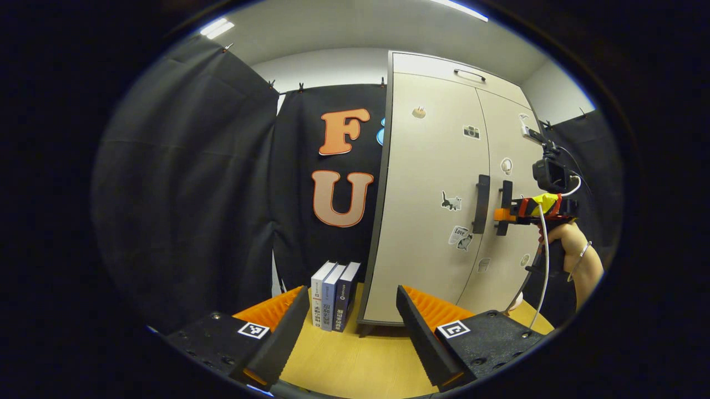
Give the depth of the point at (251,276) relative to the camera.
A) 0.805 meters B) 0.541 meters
A

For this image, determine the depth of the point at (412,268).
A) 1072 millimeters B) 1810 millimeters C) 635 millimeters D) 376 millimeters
D

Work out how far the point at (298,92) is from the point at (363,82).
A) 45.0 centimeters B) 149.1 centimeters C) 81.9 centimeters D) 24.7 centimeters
A

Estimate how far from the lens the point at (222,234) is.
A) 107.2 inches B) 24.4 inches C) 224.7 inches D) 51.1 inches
B

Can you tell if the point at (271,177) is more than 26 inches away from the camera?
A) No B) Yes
B

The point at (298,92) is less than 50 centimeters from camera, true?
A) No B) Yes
A

